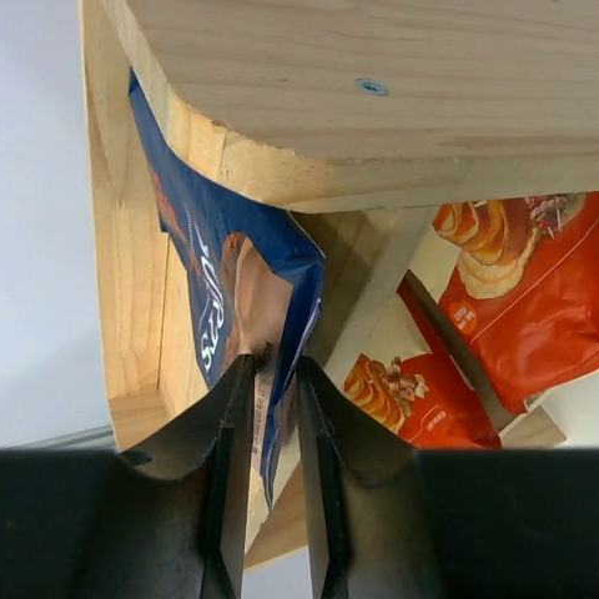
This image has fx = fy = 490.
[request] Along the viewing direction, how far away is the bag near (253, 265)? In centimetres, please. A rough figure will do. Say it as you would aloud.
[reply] fifteen centimetres
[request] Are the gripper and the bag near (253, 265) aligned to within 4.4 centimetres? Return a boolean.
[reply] true
